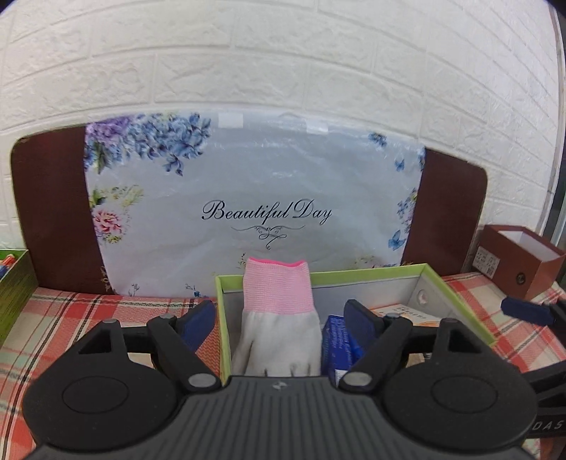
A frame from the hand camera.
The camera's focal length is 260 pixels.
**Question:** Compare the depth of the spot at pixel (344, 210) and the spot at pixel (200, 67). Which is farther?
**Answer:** the spot at pixel (344, 210)

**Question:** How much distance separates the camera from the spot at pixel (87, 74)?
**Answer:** 22.9 cm

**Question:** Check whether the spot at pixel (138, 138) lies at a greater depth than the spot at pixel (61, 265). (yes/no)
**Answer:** no

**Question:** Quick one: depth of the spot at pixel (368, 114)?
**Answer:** 33.9 cm

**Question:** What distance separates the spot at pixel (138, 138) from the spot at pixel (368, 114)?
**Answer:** 31.6 cm

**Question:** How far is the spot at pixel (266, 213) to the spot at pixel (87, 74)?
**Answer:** 32.9 cm

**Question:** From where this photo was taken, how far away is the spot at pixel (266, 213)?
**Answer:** 34.9 cm

